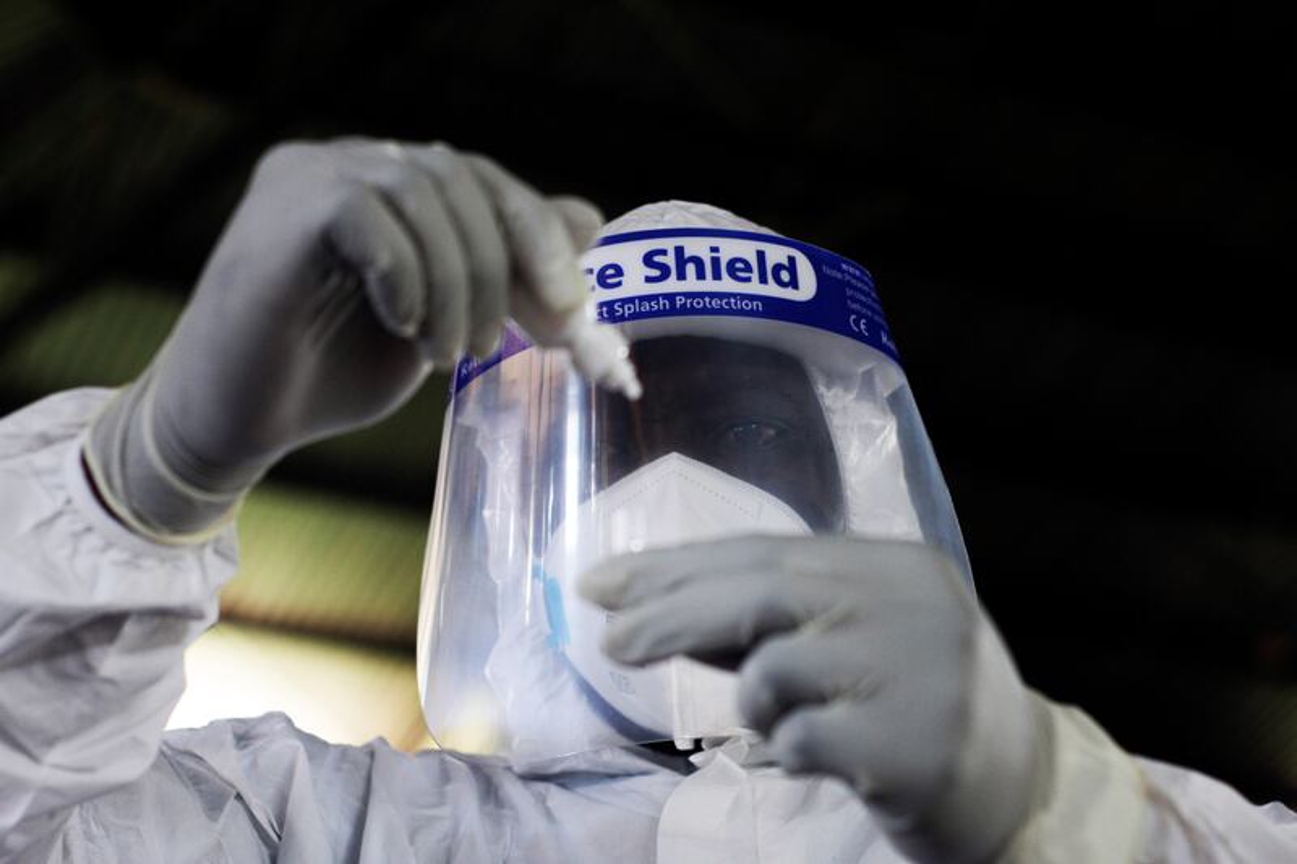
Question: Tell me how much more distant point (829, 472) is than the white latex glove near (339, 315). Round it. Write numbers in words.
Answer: Nine inches

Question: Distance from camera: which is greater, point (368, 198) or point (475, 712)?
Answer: Point (475, 712)

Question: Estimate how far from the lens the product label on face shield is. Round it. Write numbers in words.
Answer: Thirty-nine inches

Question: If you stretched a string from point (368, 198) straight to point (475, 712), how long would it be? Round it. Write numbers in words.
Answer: Thirteen inches

